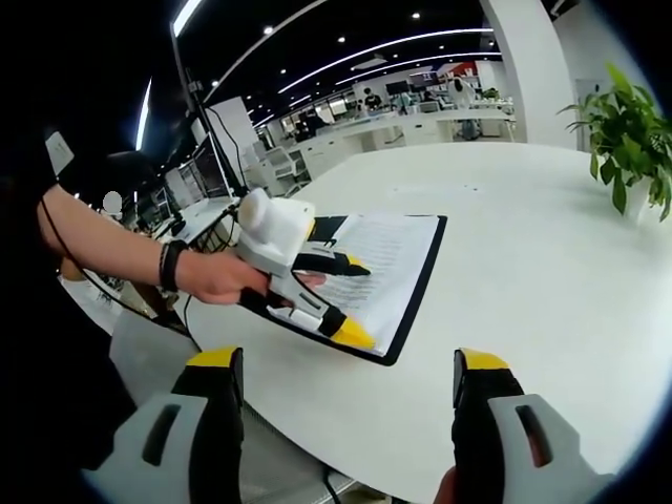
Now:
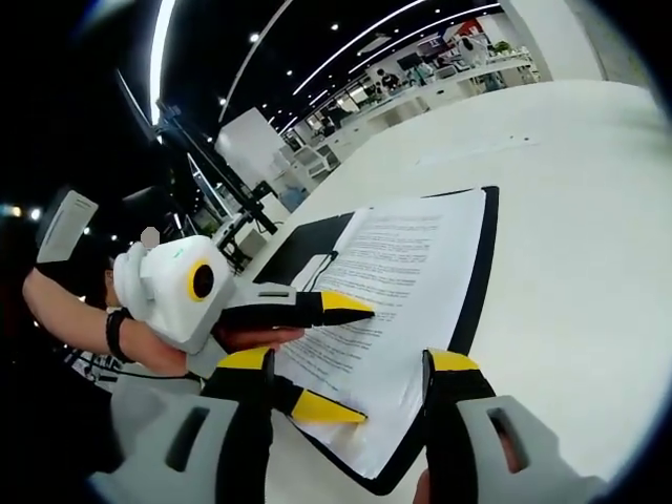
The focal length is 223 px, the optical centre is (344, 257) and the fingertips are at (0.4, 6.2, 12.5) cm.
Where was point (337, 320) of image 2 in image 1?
[353, 273]
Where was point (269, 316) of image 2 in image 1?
[314, 262]
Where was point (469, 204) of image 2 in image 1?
[427, 225]
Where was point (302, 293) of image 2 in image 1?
[336, 253]
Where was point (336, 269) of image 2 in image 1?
[336, 250]
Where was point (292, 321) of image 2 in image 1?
[329, 269]
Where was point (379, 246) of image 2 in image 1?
[367, 240]
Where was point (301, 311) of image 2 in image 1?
[336, 263]
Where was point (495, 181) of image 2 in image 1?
[446, 213]
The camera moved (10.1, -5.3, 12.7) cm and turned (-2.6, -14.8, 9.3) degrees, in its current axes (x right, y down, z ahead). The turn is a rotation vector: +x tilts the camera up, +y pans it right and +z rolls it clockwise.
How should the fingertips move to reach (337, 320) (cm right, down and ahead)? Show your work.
Same point in image 1: (353, 273)
Lens distortion: small
With the camera's turn undone = (353, 273) rotated by (2.6, 14.8, -9.3) degrees = (414, 257)
Disparity in x = 414 − 337 = 77 px
Pixels from centre = 414 − 344 = 70 px
Depth = (focal length × move right − pixels from centre × move ahead) / disparity = (223 × 10.1 − 70 × 12.7) / 77 = (2252.3 − 889) / 77 = 1363.3 / 77 = 17.7 cm
Right of the camera ≈ -0.6 cm
Down from the camera ≈ 5.2 cm
From the fingertips = (right, down, depth) − fingertips = (-0.6, 5.2, 17.7) − (0.4, 6.2, 12.5) = (-1.0, -1.0, 5.2) cm
Is that point where the fingertips would close? no
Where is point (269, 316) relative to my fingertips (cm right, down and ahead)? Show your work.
Same point in image 1: (314, 262)
Lens distortion: small
With the camera's turn undone = (314, 262) rotated by (2.6, 14.8, -9.3) degrees = (372, 252)
Disparity in x = 372 − 269 = 103 px
Pixels from centre = 372 − 344 = 28 px
Depth = (focal length × move right − pixels from centre × move ahead) / disparity = (223 × 10.1 − 28 × 12.7) / 103 = (2252.3 − 355.6) / 103 = 1896.7 / 103 = 18.4 cm
Right of the camera ≈ -6.6 cm
Down from the camera ≈ 5.2 cm
From the fingertips = (right, down, depth) − fingertips = (-6.6, 5.2, 18.4) − (0.4, 6.2, 12.5) = (-7.0, -1.0, 5.9) cm
Is that point where the fingertips would close? no
